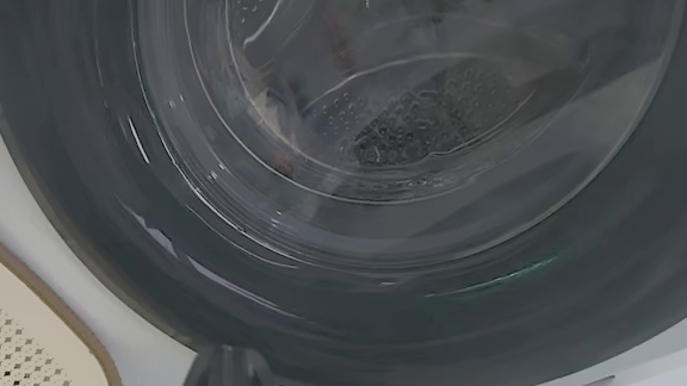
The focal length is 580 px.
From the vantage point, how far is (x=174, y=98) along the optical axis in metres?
0.384

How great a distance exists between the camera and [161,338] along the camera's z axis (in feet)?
1.502

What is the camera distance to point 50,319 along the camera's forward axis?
0.427 meters

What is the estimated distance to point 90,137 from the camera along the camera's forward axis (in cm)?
37.0

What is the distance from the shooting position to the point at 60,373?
419mm

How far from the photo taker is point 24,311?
16.80 inches

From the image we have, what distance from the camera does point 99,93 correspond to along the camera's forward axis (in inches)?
14.55
